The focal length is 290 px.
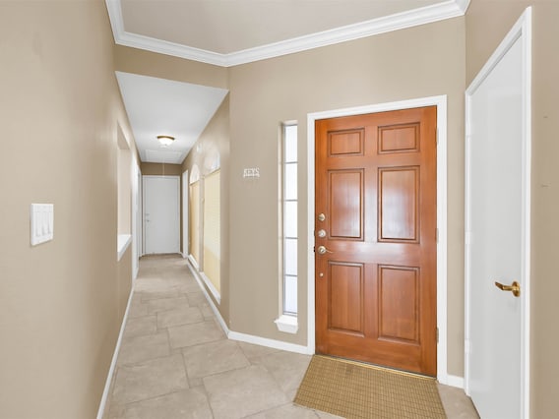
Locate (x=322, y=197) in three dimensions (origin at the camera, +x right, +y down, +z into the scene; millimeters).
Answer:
(354, -103, 2466)

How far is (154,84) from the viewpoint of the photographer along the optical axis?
8.79 feet

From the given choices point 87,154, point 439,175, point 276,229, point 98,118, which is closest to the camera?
point 87,154

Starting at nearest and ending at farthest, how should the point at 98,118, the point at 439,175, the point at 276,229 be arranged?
the point at 98,118
the point at 439,175
the point at 276,229

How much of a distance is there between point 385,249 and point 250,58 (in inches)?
80.5

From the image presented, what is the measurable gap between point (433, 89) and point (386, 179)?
0.70 m

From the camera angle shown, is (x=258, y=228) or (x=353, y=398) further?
(x=258, y=228)

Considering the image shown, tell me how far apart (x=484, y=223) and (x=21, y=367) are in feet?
6.99

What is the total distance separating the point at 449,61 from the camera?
2112 mm

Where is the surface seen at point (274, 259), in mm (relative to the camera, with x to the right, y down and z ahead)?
(-53, 446, 2625)

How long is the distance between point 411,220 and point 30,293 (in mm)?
2225

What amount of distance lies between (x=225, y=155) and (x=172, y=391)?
6.71 ft

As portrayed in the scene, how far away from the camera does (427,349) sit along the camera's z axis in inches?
86.2

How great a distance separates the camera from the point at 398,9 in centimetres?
213

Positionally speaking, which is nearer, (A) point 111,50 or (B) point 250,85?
(A) point 111,50

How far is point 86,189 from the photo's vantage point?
4.68 feet

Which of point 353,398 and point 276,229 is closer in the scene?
point 353,398

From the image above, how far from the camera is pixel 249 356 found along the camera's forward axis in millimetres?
2464

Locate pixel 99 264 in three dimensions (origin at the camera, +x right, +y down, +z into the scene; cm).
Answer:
(-110, 33, 174)

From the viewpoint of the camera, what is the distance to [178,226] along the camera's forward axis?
25.0ft

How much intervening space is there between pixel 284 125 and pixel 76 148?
5.81 feet

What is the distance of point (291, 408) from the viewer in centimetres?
184

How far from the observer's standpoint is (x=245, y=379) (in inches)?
84.3
